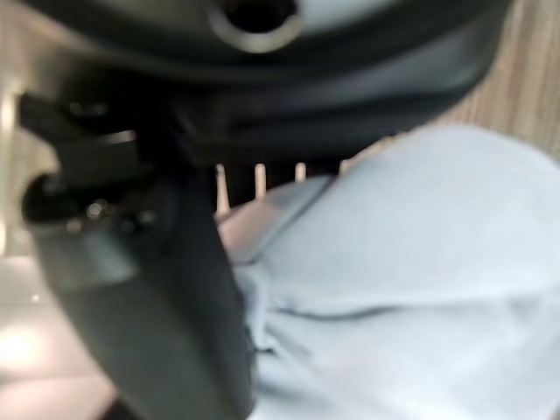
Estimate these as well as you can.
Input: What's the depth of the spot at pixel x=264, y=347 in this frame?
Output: 3.6in
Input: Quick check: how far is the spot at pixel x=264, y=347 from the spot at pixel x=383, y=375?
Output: 1.8in
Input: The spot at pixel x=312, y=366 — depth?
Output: 3.7in
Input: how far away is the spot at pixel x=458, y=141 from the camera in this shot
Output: 4.1in
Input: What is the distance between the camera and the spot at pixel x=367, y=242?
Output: 3.8in
